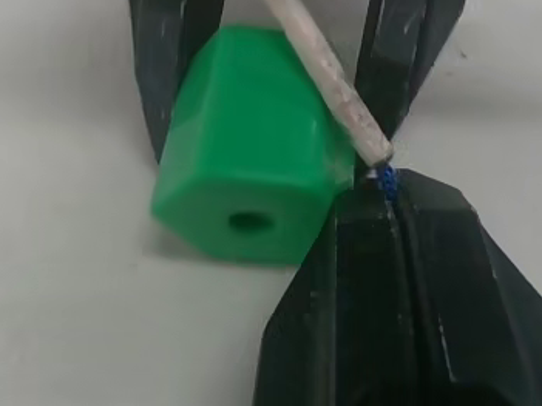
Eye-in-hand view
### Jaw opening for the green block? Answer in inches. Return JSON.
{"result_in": 1.2}

